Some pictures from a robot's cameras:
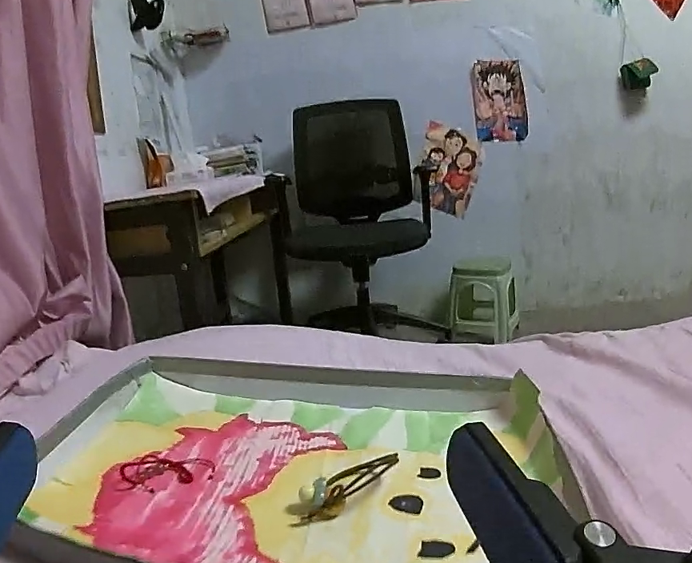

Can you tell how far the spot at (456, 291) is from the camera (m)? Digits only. 1.92
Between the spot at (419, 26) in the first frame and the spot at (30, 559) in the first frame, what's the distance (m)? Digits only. 2.16
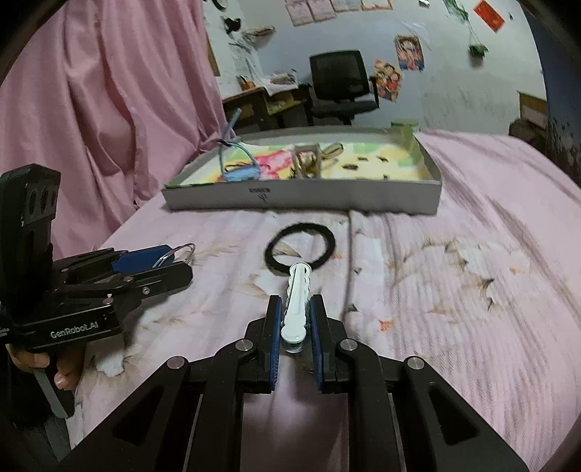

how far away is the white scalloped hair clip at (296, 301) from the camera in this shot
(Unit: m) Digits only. 0.11
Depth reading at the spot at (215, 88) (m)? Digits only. 0.81
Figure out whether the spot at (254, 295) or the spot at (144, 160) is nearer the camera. spot at (254, 295)
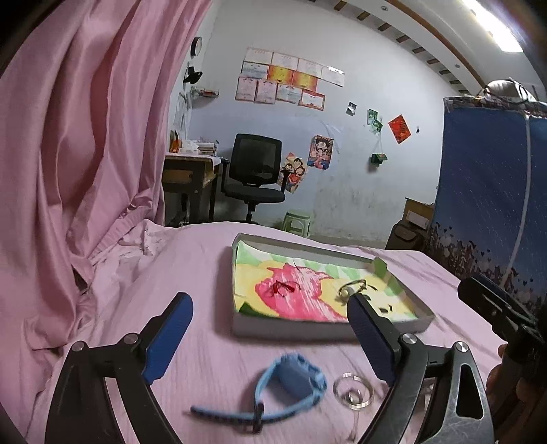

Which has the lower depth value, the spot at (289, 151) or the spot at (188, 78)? spot at (188, 78)
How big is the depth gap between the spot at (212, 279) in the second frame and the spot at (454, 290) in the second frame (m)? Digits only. 0.04
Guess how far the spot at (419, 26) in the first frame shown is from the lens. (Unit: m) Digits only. 1.90
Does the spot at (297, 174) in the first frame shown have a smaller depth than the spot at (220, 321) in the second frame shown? nope
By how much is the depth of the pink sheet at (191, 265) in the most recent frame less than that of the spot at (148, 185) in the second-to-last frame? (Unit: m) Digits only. 0.28
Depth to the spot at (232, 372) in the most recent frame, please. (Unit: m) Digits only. 0.16
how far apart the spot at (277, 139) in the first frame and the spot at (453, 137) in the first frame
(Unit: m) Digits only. 0.75
